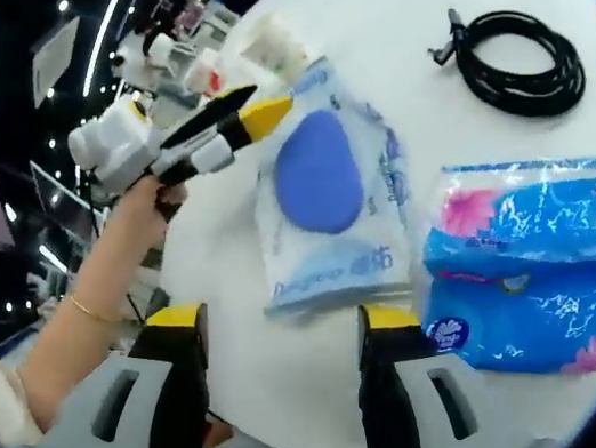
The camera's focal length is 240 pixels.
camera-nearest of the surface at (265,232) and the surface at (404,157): The surface at (404,157)
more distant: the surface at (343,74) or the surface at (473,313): The surface at (343,74)
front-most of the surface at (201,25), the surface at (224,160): The surface at (224,160)
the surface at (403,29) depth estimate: 159 mm
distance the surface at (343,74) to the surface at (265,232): 169 mm
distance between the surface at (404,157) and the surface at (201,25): 3640 mm
